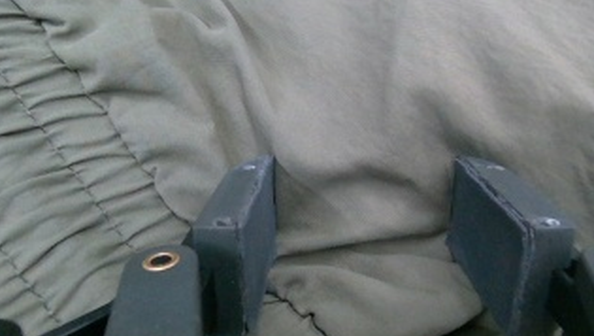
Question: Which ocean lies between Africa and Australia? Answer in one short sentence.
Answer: The Indian Ocean lies between Africa and Australia.

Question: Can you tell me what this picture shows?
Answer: A robot gripper's two dark jaws are open over a wrinkled, grayish-green piece of fabric with a gathered, stitched band on the left.

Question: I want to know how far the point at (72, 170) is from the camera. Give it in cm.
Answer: About 12.1 centimeters

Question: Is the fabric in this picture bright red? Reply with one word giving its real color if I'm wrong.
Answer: Green

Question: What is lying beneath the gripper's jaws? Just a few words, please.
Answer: A wrinkled piece of cloth

